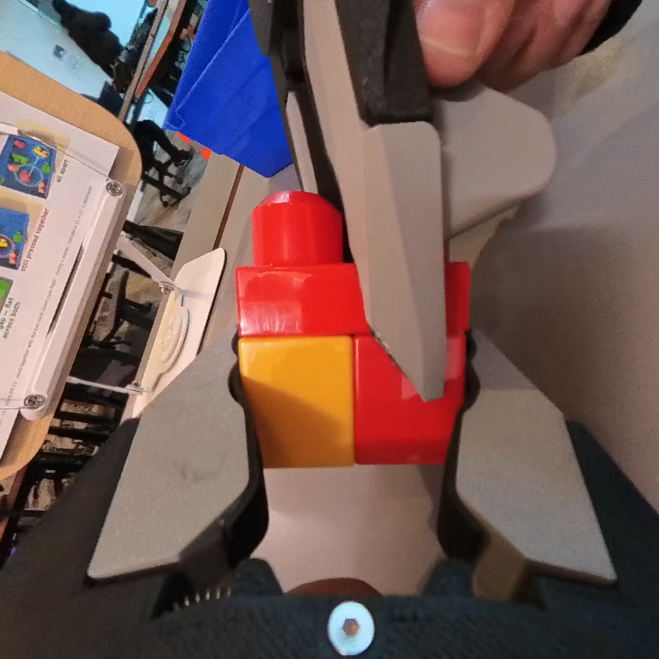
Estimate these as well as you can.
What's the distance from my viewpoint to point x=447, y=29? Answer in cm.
8.4 cm
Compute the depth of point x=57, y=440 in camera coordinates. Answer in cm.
309.1 cm
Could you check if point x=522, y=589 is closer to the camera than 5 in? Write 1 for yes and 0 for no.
1
